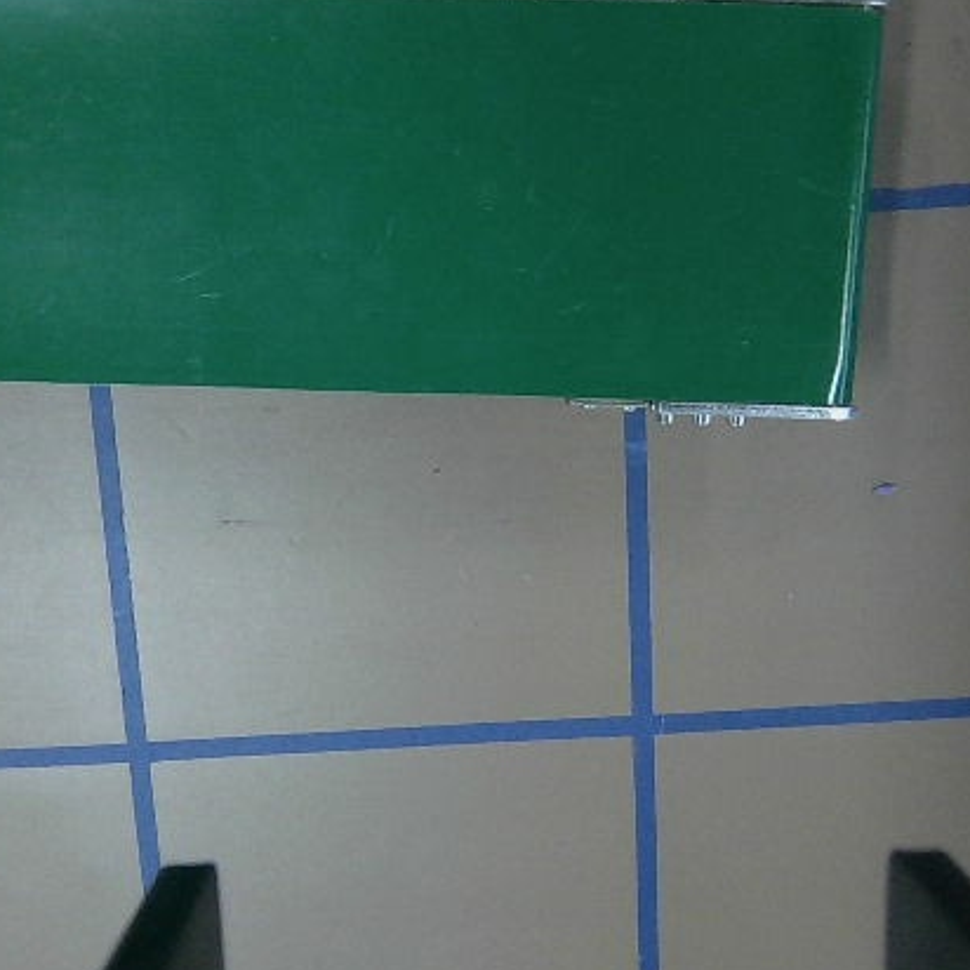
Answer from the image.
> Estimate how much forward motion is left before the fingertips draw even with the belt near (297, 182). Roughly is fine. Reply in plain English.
Still 27cm.
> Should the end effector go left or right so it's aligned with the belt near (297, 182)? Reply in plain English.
Left for the belt near (297, 182).
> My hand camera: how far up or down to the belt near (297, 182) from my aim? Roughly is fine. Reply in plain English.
Should be 15cm up.
